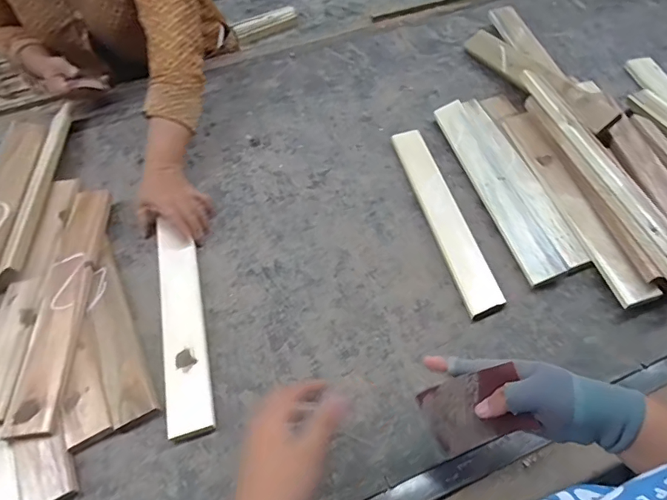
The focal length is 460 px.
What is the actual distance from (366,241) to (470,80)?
437mm

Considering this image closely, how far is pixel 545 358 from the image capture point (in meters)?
0.547

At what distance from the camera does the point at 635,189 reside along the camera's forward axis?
0.599m

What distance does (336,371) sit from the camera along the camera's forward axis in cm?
57.4

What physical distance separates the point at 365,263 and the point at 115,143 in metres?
0.517

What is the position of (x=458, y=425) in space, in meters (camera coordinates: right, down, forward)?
(0.119, 0.166, 0.427)

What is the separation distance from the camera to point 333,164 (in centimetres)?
77.7

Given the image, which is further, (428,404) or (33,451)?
(33,451)

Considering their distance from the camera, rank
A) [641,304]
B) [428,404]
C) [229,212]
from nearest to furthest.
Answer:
[428,404]
[641,304]
[229,212]

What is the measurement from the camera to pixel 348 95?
34.36 inches

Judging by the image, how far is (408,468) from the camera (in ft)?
1.610

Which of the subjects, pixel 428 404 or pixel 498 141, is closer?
pixel 428 404

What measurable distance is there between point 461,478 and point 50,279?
0.577 meters

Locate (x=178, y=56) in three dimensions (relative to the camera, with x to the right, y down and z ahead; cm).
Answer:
(-24.1, -30.4, 74.9)

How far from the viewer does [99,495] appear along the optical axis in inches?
20.54

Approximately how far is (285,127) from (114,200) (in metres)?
0.307

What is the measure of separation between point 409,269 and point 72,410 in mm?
446

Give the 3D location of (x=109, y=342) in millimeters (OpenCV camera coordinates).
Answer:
(-281, 118, 612)

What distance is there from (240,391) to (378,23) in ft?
2.731

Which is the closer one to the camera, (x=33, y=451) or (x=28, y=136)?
(x=33, y=451)

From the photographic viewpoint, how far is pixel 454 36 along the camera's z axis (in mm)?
973

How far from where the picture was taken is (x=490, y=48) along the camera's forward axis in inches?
34.85

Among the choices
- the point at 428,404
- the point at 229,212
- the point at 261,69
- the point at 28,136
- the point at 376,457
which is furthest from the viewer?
the point at 261,69
